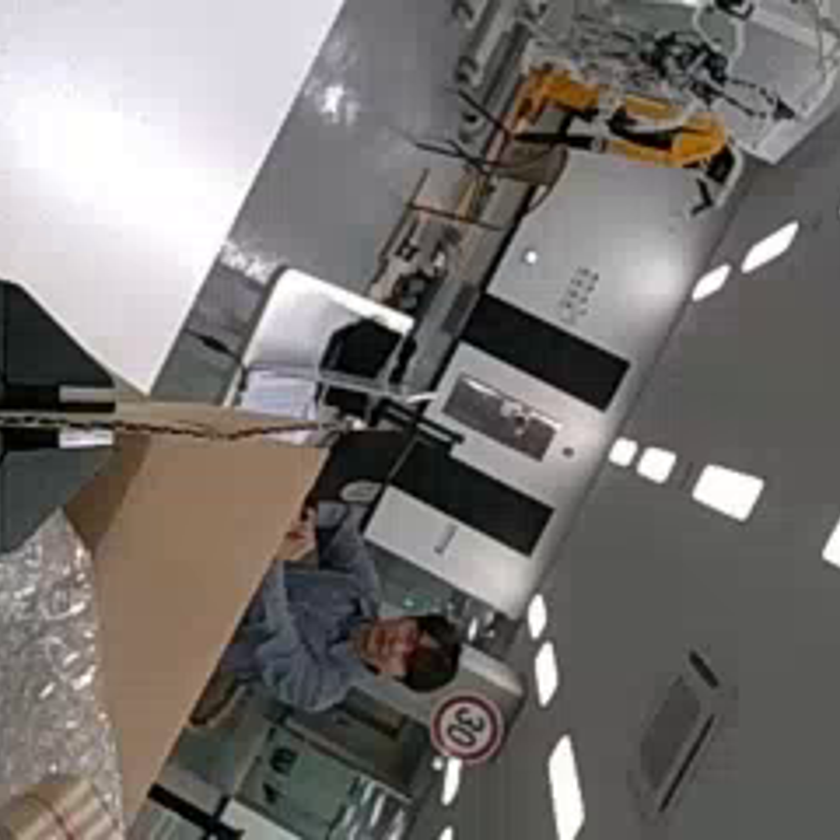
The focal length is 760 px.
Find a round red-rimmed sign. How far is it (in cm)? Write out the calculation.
Location: (463, 719)
Edge pixels: (432, 728), (502, 728)
Apparent size = 502 - 432 = 70 px
Real size ≈ 44.4 cm
Distance from the camera = focal length * real size / apparent size = 760 * 44.4 / 70 = 482.1 cm
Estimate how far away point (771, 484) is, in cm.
458.2
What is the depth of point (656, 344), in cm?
997.9
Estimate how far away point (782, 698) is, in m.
3.281
